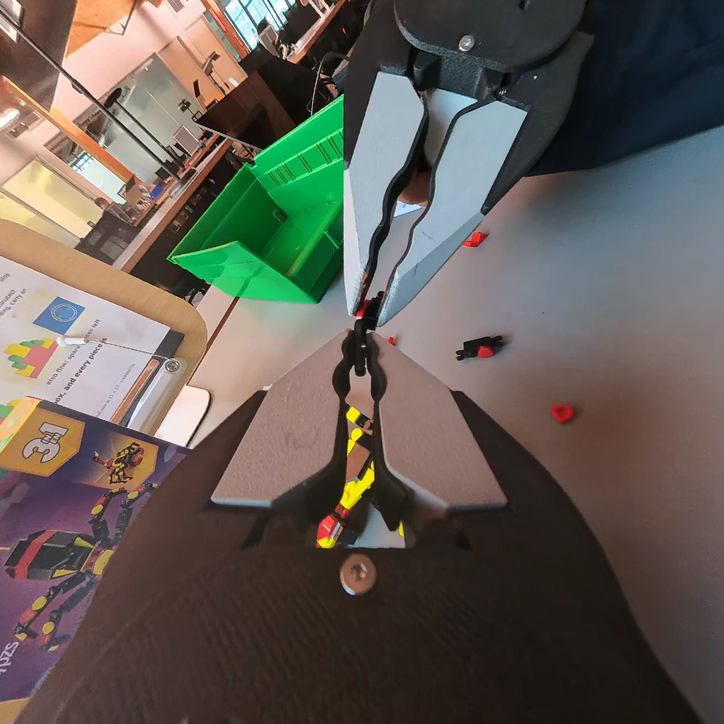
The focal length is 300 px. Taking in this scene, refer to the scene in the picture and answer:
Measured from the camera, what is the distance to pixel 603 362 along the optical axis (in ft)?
0.485

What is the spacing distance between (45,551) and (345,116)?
11.20 inches

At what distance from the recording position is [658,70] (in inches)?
6.37

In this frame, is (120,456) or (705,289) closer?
(705,289)

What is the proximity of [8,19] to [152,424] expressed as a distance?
2511 mm

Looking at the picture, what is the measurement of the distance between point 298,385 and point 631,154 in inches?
10.37

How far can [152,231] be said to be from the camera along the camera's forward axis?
1.482m

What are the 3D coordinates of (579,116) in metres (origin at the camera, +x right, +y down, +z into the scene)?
(0.131, -0.148, 0.183)

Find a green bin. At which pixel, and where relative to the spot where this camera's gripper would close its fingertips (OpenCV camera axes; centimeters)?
(274, 235), offset (-15.9, -21.6, 40.0)

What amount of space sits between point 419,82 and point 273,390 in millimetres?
145

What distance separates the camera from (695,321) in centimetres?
13.5

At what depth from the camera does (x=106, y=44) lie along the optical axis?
4.670 meters

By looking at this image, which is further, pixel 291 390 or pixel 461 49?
pixel 461 49

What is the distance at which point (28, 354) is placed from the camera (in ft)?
0.849

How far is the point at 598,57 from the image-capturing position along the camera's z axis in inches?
6.43

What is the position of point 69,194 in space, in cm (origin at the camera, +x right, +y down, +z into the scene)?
(-474.5, -272.3, 493.5)

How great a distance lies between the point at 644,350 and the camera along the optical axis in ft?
0.462
